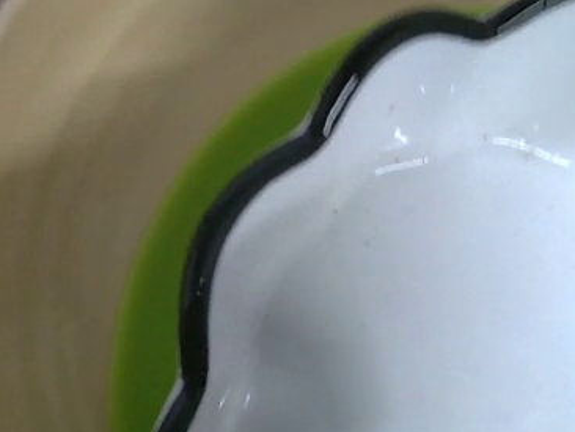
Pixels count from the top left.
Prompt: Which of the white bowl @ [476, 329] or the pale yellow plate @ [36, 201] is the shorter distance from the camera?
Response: pale yellow plate

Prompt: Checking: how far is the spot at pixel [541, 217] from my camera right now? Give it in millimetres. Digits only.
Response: 131

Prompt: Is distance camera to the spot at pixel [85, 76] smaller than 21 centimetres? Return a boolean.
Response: True

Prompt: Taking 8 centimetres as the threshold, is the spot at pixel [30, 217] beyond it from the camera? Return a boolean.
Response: True

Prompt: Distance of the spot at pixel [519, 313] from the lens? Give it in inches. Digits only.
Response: 5.2

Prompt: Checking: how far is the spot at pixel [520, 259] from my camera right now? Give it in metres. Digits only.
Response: 0.132

